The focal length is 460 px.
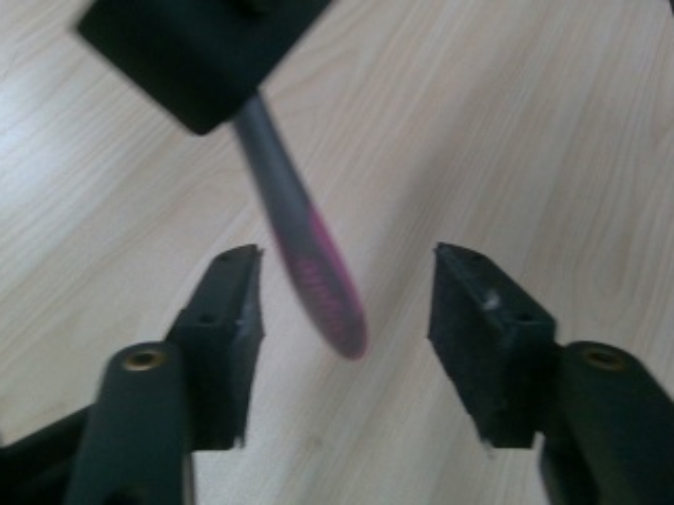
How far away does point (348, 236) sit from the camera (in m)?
0.21

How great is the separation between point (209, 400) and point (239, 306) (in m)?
0.02

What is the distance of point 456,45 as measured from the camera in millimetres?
286

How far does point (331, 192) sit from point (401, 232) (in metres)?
0.04

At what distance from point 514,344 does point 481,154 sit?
0.18 m

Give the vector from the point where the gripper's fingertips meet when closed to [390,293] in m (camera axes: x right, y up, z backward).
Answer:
(0.021, -0.011, -0.082)

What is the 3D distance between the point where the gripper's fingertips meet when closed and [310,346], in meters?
0.08

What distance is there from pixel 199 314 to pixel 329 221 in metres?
0.14

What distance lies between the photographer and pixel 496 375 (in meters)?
0.08

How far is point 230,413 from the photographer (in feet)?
0.25

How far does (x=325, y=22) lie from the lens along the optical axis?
290 millimetres

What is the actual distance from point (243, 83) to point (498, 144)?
0.21 m

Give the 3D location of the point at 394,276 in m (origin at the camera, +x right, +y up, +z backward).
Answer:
(0.025, -0.010, -0.199)

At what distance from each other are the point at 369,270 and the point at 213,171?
0.09 metres

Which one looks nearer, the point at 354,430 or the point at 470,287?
the point at 470,287

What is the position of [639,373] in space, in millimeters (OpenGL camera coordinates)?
(43, -17, -68)

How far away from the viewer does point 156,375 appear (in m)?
0.06

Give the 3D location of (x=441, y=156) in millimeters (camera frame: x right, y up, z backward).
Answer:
(53, 49, -237)

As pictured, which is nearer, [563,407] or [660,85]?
[563,407]

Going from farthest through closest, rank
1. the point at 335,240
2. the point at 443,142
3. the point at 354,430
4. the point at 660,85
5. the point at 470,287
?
the point at 660,85
the point at 443,142
the point at 335,240
the point at 354,430
the point at 470,287

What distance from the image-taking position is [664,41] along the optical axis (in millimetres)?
298

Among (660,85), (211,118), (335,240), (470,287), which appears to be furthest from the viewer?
(660,85)

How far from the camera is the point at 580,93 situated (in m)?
0.27

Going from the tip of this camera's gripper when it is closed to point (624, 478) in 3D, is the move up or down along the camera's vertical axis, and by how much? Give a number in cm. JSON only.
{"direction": "down", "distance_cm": 1.8}

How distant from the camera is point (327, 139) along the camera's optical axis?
23.8cm

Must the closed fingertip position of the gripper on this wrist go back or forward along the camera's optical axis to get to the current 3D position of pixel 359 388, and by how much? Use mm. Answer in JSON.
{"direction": "forward", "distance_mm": 61}
